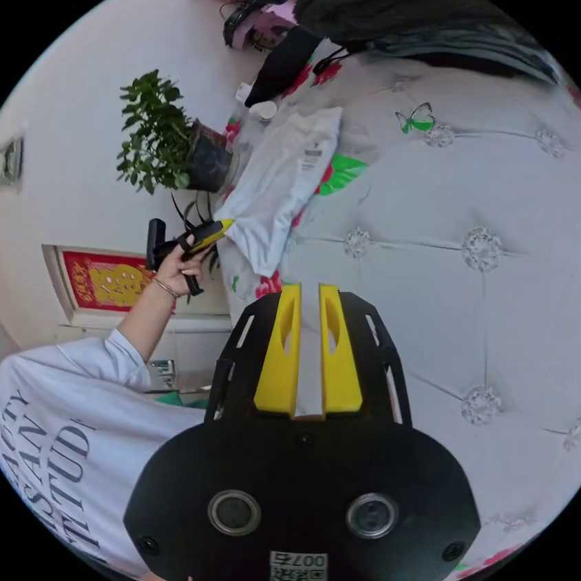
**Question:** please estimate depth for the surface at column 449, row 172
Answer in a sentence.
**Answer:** The z-distance from the camera to the surface at column 449, row 172 is 0.108 m.

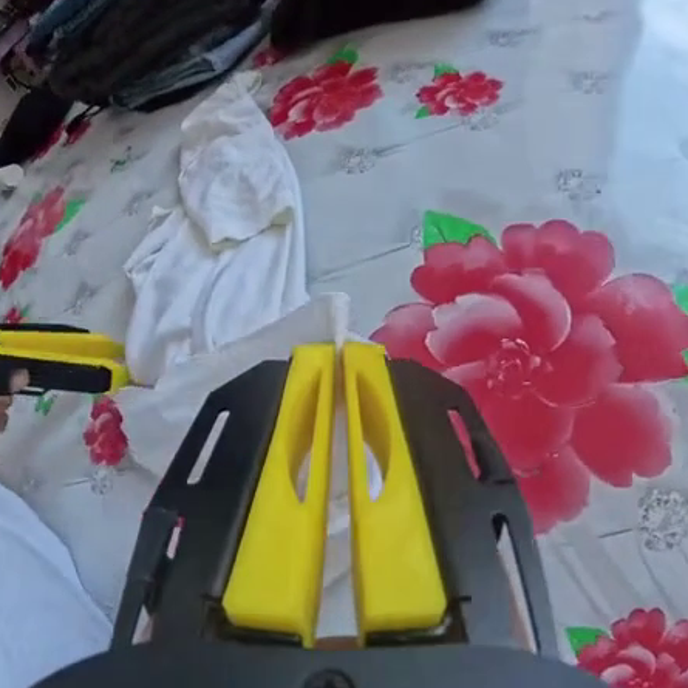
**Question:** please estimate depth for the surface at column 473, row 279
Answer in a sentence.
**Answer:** The z-distance from the camera to the surface at column 473, row 279 is 0.311 m.

